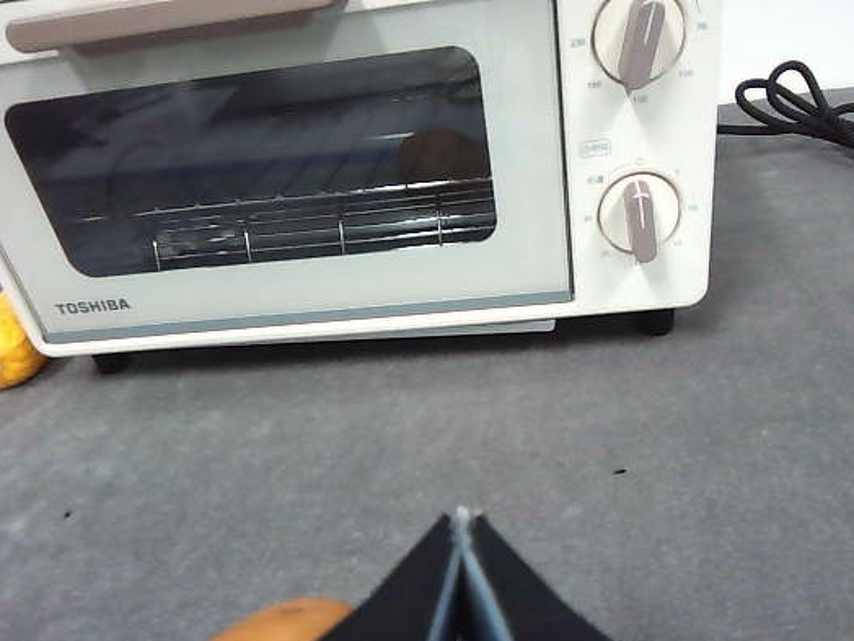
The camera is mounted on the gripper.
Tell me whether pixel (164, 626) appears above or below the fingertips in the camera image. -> In the camera image, pixel (164, 626) is below the fingertips.
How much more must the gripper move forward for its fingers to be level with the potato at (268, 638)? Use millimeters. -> About 10 mm.
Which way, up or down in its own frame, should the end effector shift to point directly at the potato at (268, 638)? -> Go down.
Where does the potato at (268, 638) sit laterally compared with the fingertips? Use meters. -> Estimate: 0.042 m left.
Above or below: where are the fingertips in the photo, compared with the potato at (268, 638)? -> The fingertips appear above the potato at (268, 638) in the photo.
